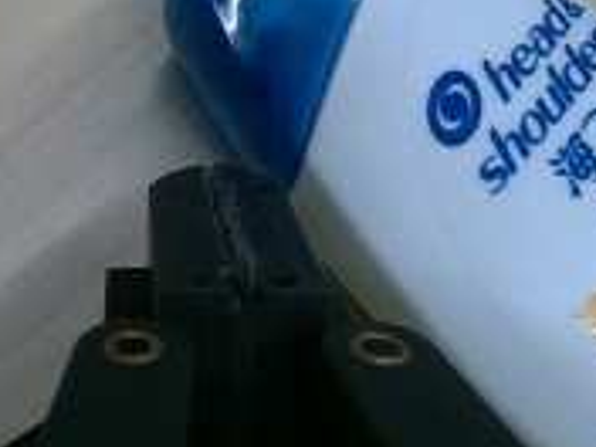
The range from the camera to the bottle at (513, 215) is 109 mm.
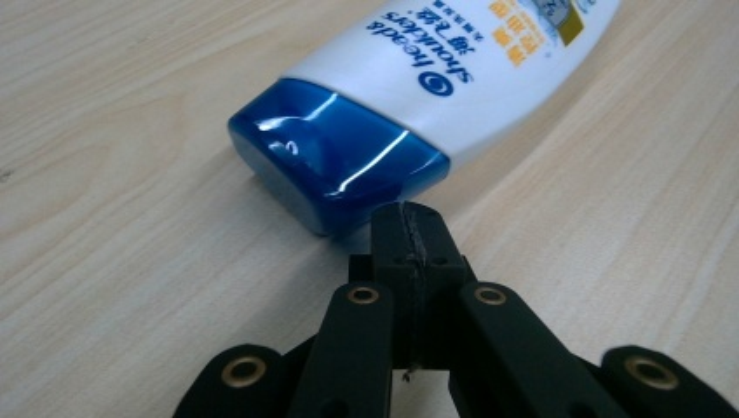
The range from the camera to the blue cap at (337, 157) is 101 mm.
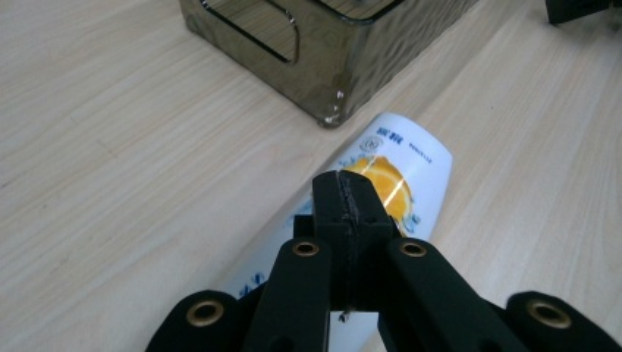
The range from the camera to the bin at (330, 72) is 167 mm.
